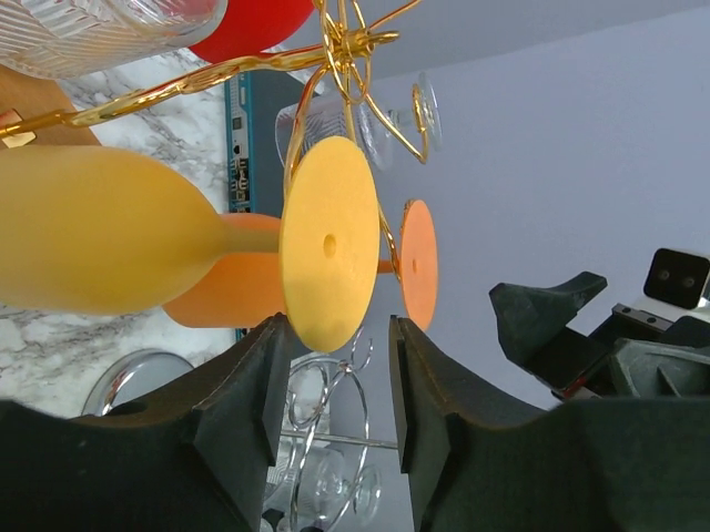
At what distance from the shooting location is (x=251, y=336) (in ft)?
0.397

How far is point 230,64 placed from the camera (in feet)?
0.872

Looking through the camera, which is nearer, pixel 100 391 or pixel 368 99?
pixel 368 99

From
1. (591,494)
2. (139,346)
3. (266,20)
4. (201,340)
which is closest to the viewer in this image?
(591,494)

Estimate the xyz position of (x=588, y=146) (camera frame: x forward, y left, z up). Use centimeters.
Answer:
(70.9, -37.8, 20.5)

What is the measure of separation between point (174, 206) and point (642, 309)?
34.2 cm

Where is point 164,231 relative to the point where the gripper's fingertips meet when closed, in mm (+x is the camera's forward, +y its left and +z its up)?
(16, 67, 34)

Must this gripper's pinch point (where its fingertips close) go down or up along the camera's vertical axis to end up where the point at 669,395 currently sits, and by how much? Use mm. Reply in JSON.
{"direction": "down", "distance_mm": 50}

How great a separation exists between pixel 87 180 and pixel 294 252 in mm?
94

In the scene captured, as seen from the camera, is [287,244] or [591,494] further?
[287,244]

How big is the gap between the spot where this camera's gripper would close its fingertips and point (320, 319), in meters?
0.007

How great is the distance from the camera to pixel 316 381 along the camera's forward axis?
806 millimetres

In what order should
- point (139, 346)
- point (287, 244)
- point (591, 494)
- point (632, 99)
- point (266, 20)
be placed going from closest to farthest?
1. point (591, 494)
2. point (287, 244)
3. point (266, 20)
4. point (139, 346)
5. point (632, 99)

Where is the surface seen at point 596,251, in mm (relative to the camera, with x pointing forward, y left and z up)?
(694, -382, 33)

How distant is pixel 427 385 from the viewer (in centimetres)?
8.8

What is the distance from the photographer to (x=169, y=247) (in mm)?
168

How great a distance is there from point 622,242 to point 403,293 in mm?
598

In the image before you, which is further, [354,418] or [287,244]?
[354,418]

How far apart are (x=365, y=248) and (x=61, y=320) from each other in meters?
0.355

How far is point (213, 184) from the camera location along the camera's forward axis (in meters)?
0.578

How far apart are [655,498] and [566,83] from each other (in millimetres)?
845

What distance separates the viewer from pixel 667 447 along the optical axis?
1.27 inches

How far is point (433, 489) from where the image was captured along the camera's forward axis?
70 mm

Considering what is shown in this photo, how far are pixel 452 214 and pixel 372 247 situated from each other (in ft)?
2.129

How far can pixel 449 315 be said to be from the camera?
0.792 metres

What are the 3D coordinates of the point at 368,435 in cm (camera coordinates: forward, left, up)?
(83.5, -2.0, -31.5)

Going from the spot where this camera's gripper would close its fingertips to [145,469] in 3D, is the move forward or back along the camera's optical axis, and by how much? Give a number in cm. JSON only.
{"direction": "back", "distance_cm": 9.7}
